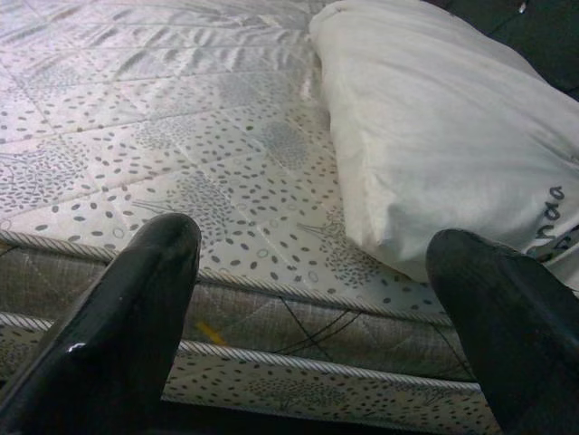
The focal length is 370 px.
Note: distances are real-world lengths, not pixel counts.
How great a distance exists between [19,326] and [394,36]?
0.50 metres

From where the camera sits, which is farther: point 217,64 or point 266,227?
point 217,64

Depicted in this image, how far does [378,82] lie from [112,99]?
1.074ft

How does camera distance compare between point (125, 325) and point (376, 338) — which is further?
point (376, 338)

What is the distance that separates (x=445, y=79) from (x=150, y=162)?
1.034ft

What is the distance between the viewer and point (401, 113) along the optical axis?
1.124 feet

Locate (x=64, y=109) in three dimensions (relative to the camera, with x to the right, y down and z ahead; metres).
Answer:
(-0.268, -0.126, 0.424)

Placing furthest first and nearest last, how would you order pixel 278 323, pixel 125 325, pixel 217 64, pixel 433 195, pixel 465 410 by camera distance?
pixel 217 64, pixel 465 410, pixel 278 323, pixel 433 195, pixel 125 325

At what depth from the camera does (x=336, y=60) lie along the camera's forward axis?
0.47 meters

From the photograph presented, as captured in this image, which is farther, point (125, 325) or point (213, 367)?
point (213, 367)

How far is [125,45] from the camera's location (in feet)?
1.91

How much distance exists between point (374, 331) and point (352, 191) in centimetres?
12.7

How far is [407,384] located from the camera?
36.2 cm

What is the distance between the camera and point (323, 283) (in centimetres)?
34.1

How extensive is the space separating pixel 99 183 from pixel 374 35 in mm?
377

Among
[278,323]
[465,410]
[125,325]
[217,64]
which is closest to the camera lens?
[125,325]

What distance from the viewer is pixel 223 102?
52.8 cm

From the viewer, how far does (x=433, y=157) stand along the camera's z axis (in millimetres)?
300

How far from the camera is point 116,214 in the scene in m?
0.33

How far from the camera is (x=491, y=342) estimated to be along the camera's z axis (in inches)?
2.90

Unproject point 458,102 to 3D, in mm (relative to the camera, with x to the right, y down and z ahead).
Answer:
(150, -106, 341)

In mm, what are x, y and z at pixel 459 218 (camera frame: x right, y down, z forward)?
(123, 1, 279)

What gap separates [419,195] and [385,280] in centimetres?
11.4
